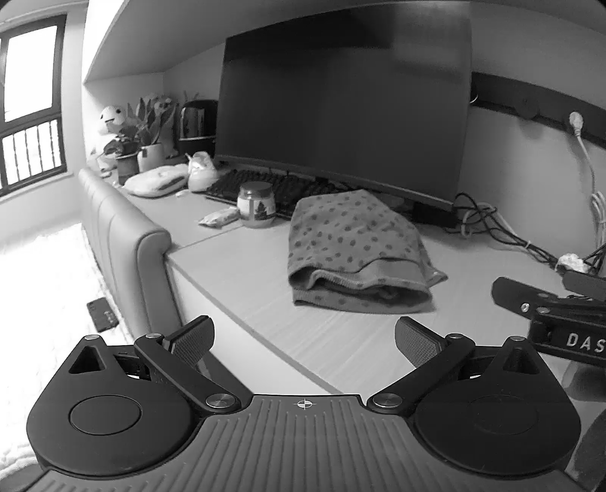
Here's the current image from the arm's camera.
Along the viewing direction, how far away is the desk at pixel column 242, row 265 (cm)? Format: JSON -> {"result_cm": 44.1}
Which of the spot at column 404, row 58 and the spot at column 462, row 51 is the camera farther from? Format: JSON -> {"result": "spot at column 404, row 58"}
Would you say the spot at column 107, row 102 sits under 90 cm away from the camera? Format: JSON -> {"result": false}
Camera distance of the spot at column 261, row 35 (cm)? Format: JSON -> {"result_cm": 60.4}
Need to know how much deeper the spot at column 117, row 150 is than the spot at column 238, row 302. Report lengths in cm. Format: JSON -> {"result_cm": 52.2}
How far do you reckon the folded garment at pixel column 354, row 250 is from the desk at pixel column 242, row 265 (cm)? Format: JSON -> {"result_cm": 17.6}
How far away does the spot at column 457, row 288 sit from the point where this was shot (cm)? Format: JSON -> {"result_cm": 39.3}
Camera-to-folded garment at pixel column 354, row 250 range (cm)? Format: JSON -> {"result_cm": 38.2}
